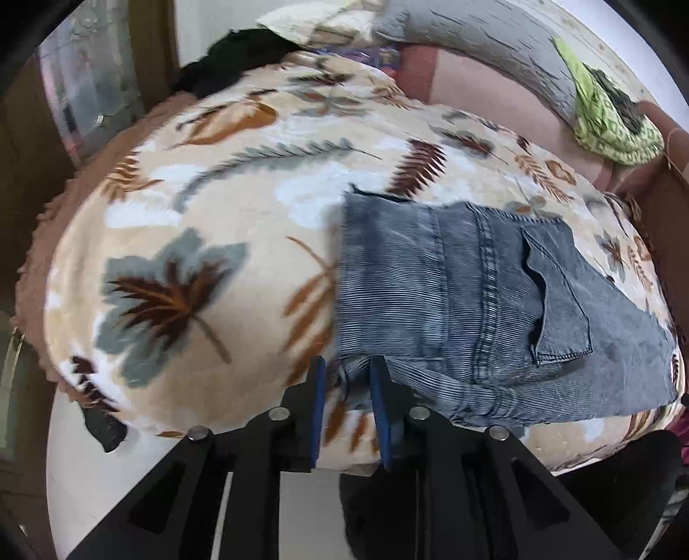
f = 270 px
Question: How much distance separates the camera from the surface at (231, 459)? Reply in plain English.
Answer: From where the picture was taken, the surface at (231, 459) is about 0.063 m away.

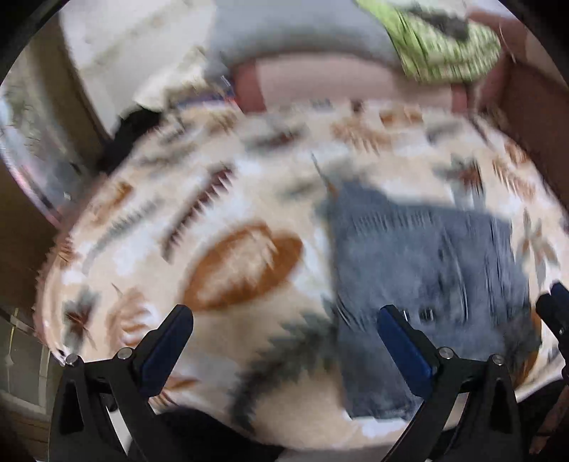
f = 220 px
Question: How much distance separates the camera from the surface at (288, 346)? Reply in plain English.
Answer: From where the picture was taken, the surface at (288, 346) is about 0.181 m away.

